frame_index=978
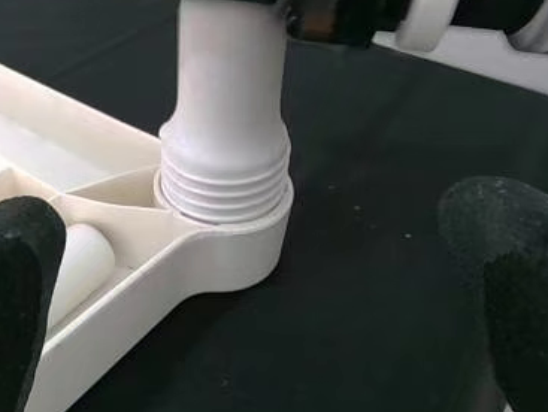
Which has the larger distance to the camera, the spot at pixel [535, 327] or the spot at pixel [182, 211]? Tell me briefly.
The spot at pixel [182, 211] is deeper.
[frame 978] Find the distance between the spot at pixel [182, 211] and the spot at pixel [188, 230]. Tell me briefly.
Around 0.3 inches.
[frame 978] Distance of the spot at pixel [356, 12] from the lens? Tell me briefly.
It's 6.5 inches away.
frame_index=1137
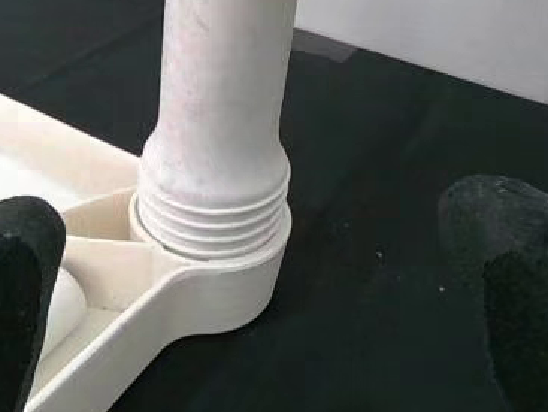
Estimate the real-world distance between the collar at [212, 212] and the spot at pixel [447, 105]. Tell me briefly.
~9.8 inches
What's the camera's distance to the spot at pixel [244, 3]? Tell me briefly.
About 7.1 inches from the camera.
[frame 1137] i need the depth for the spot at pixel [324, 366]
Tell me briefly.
Roughly 9.8 inches from the viewpoint.
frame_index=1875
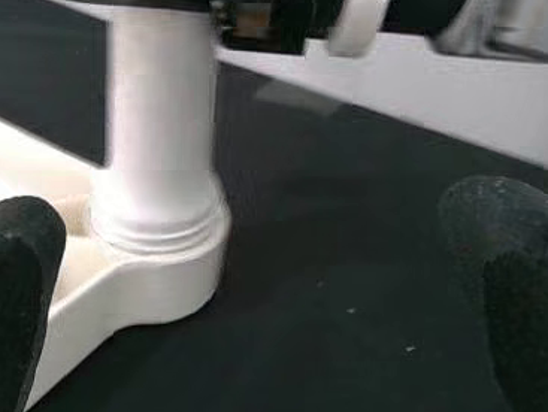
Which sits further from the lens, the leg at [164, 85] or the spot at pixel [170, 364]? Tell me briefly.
Farther: the spot at pixel [170, 364]
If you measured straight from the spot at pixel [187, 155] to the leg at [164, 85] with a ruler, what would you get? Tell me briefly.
They're about 1.4 inches apart.
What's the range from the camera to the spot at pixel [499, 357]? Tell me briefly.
The depth is 3.5 inches.
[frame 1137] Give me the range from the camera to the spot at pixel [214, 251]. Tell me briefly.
It's 9.2 inches away.
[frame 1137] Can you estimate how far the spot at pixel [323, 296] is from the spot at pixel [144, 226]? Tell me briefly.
Just about 3.5 inches.
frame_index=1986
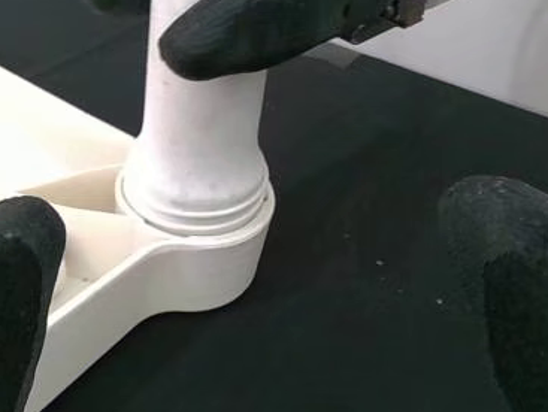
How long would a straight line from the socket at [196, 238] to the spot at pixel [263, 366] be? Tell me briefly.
2.2 inches or so.
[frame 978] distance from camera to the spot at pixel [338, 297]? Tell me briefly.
I'd say 10.8 inches.
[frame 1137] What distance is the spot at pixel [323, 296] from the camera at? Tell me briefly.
Somewhere near 10.9 inches.
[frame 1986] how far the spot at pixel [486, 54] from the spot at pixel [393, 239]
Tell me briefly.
6.8 inches
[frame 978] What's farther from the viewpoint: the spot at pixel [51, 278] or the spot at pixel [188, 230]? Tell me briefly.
The spot at pixel [188, 230] is more distant.
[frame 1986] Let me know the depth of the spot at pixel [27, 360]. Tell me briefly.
3.2 inches or so.
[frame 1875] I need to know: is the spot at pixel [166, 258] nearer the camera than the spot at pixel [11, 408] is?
No
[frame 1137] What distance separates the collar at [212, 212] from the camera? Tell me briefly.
It's about 9.0 inches away.
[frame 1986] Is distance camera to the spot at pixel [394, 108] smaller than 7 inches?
No
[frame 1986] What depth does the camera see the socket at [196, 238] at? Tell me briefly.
It's roughly 9.2 inches from the lens.
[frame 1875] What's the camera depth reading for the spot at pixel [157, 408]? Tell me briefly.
Roughly 9.1 inches.
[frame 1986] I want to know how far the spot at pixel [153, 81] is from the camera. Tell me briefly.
The depth is 8.1 inches.
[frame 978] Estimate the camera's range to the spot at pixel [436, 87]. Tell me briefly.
It's 16.9 inches away.
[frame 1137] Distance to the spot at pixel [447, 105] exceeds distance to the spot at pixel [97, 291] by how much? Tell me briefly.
The gap is 7.2 inches.
